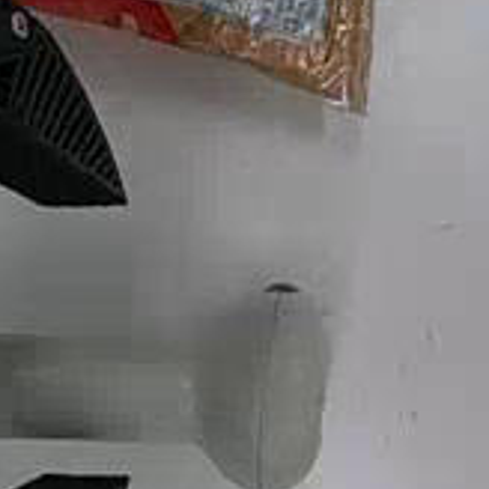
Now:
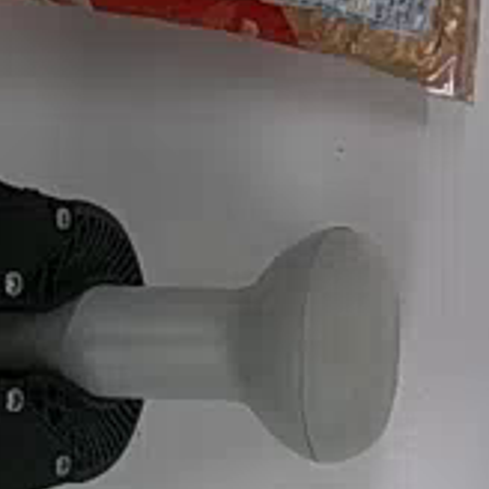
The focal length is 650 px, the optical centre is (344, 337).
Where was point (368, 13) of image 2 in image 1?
[254, 16]
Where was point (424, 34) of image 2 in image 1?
[315, 42]
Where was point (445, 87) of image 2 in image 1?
[339, 98]
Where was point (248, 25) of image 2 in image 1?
[128, 21]
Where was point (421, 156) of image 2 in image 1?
[315, 165]
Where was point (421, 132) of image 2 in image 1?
[316, 141]
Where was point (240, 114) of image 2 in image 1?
[122, 113]
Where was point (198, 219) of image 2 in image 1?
[74, 220]
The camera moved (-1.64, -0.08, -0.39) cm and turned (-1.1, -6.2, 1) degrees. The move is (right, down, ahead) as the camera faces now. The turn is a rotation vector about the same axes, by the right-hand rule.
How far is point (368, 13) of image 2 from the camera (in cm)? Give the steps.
Match in image 1: (254, 16)
Lens distortion: small
Corrected for the turn = (254, 16) rotated by (1.1, 6.2, -1) degrees = (319, 4)
Parallax in x = 319 - 368 = -49 px
Pixels from centre = 319 - 344 = -25 px
Depth = (focal length · move right - pixels from centre · move ahead) / parallax = (650 · (-1.64) - (-25) · (-0.39)) / (-49) = (-1066 - 9.75) / (-49) = -1075.75 / (-49) = 22.0 cm
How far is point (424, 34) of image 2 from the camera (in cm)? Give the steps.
Match in image 1: (315, 42)
Lens distortion: small
Corrected for the turn = (315, 42) rotated by (1.1, 6.2, -1) degrees = (380, 27)
Parallax in x = 380 - 424 = -44 px
Pixels from centre = 380 - 344 = 36 px
Depth = (focal length · move right - pixels from centre · move ahead) / parallax = (650 · (-1.64) - 36 · (-0.39)) / (-44) = (-1066 - (-14.04)) / (-44) = -1051.96 / (-44) = 23.9 cm
